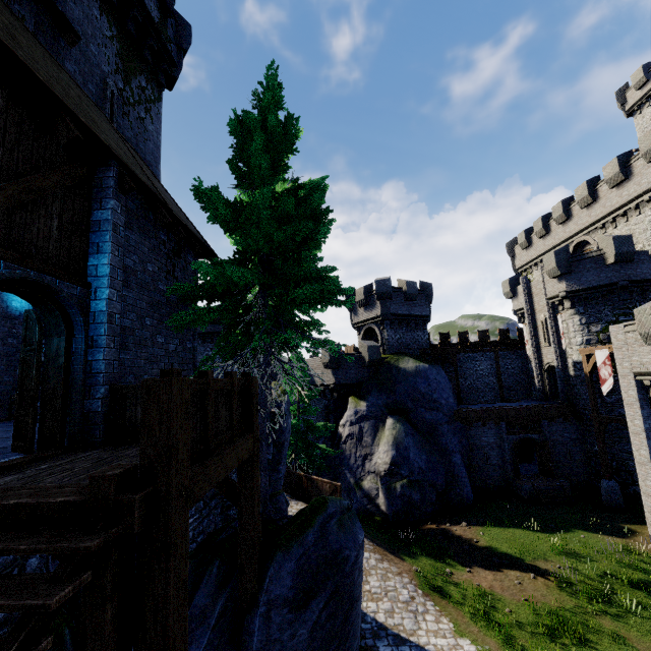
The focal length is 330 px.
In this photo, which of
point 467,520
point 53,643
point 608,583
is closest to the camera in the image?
point 53,643

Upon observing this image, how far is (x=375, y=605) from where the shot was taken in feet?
41.3

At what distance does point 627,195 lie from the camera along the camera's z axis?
23516 millimetres

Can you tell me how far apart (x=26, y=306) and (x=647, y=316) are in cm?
2848

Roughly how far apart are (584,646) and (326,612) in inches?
419

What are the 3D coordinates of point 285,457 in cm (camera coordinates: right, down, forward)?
(-165, 542, 1338)

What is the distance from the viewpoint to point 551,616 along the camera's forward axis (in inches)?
451

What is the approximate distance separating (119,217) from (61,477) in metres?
5.34

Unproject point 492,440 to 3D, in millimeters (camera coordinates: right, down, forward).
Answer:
(12506, 8629, 24328)

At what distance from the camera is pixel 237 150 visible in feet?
31.9

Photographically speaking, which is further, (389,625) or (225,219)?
(389,625)

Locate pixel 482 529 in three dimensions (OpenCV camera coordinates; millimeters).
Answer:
(8766, 11376, 18156)

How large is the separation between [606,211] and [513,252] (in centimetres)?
1313

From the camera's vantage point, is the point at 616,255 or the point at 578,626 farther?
the point at 616,255

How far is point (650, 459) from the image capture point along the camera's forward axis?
53.8 feet

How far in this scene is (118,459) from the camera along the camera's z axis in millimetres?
4891

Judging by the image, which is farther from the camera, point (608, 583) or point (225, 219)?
point (608, 583)

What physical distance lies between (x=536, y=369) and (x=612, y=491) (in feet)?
35.3

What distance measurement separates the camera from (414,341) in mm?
30484

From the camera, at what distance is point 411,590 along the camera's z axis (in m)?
13.3

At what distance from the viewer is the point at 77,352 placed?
19.8 ft

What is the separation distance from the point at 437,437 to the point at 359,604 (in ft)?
58.0

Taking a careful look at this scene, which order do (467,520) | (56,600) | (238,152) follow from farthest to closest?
1. (467,520)
2. (238,152)
3. (56,600)
